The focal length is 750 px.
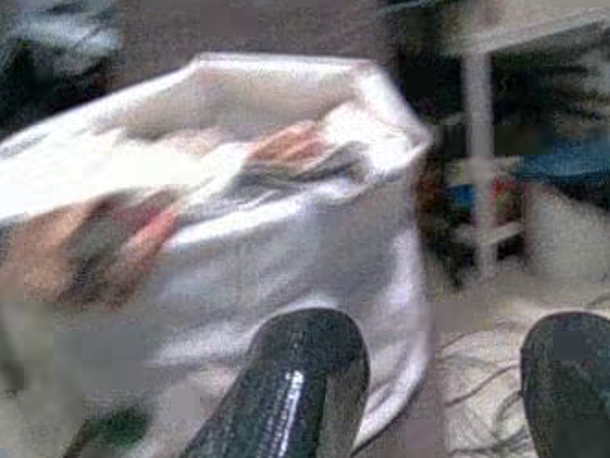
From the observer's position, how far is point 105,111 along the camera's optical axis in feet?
2.558

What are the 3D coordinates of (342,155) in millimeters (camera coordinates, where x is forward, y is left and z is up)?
(570, -29, 55)

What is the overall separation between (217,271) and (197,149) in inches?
9.85

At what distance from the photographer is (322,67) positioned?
0.780m

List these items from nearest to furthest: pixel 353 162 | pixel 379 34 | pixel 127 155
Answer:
pixel 353 162 → pixel 127 155 → pixel 379 34

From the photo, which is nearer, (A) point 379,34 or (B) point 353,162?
(B) point 353,162

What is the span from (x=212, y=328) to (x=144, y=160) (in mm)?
194

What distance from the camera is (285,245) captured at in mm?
584

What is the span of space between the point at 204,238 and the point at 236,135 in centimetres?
28.3

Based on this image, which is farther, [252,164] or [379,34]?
[379,34]

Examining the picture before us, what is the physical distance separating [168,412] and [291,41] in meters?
0.495

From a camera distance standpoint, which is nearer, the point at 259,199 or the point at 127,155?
the point at 259,199

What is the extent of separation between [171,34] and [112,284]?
0.500 metres

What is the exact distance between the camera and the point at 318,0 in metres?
0.927

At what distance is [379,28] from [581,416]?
0.885 meters

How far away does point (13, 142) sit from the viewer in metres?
0.743

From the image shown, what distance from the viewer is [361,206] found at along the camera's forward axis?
0.590 meters

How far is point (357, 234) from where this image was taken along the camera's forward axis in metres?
0.615

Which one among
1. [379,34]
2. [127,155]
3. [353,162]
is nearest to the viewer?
[353,162]

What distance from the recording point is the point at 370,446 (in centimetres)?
68.4

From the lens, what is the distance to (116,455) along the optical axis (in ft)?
2.214

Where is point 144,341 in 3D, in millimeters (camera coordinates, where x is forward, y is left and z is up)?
(598, 125, -89)

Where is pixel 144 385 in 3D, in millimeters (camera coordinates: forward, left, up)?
(624, 131, -129)
